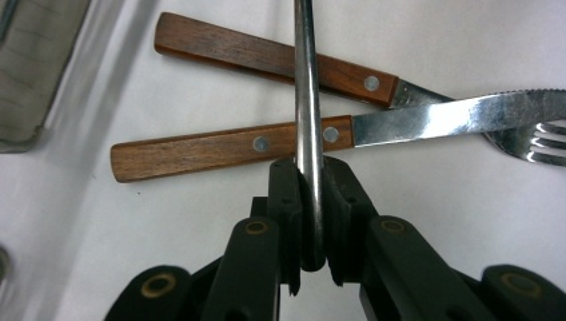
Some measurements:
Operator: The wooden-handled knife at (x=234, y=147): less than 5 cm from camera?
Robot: no
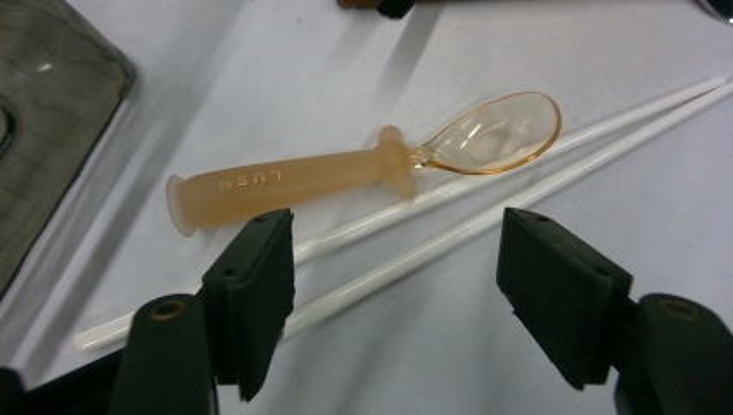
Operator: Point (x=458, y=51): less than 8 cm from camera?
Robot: no
